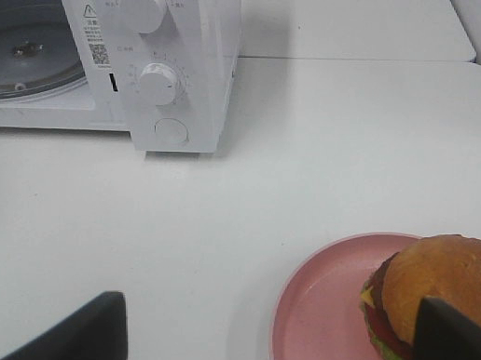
You point straight at the microwave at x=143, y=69 after moving 11.8 centimetres left and 3.5 centimetres up.
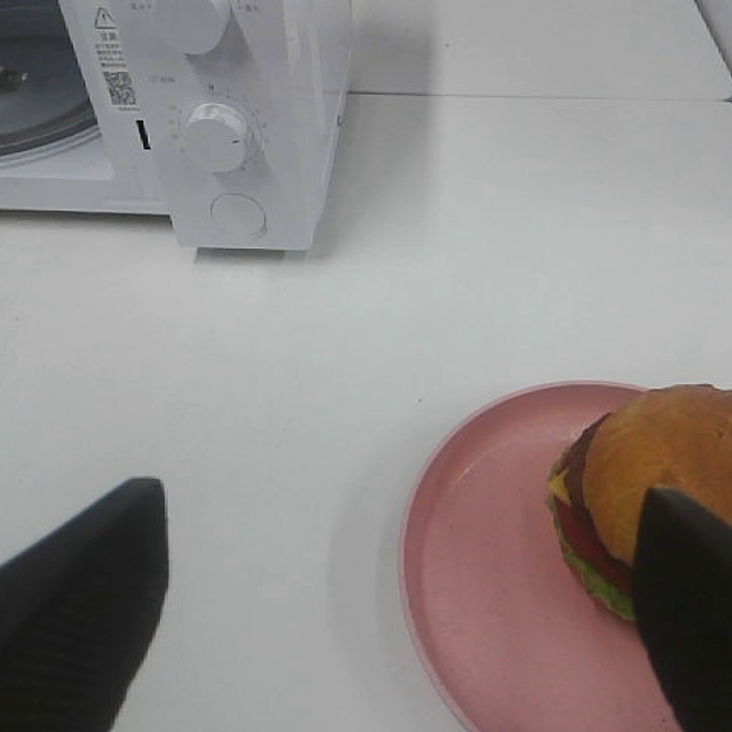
You point straight at the microwave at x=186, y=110 after moving 12.1 centimetres left and 3.7 centimetres up.
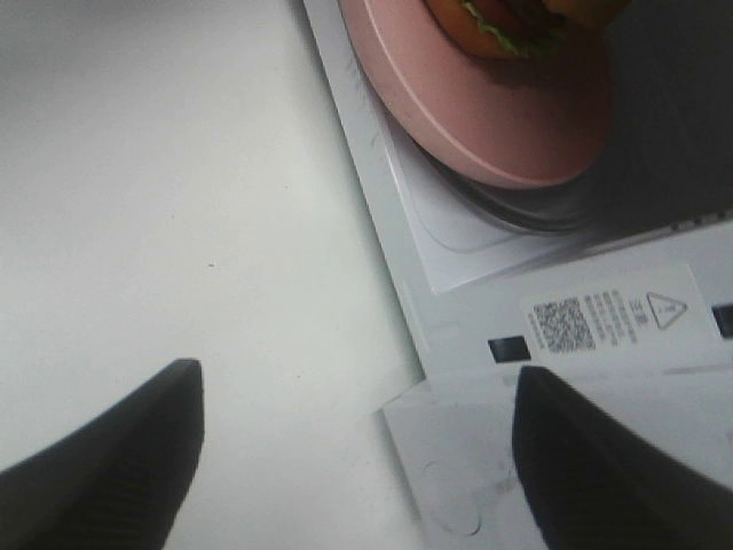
You point straight at the burger after moving 8.6 centimetres right and 7.5 centimetres up.
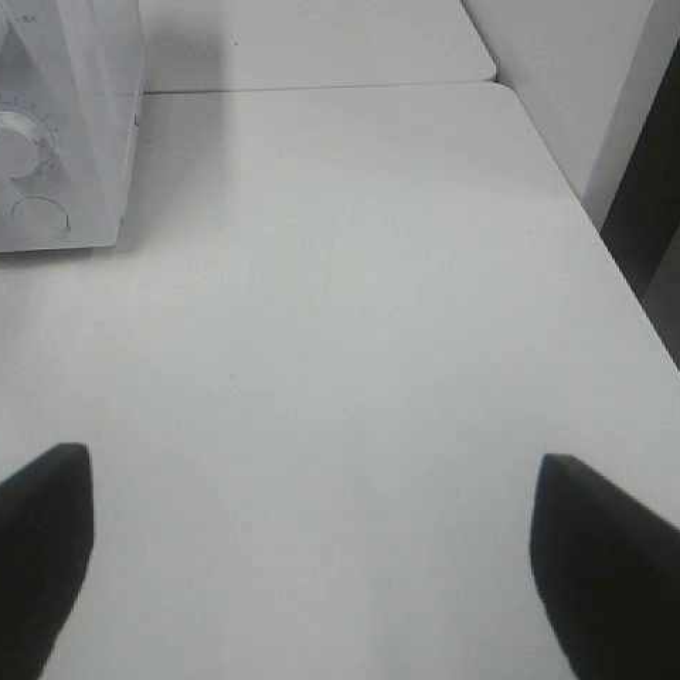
You point straight at the microwave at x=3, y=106 after moving 18.0 centimetres left and 3.6 centimetres up.
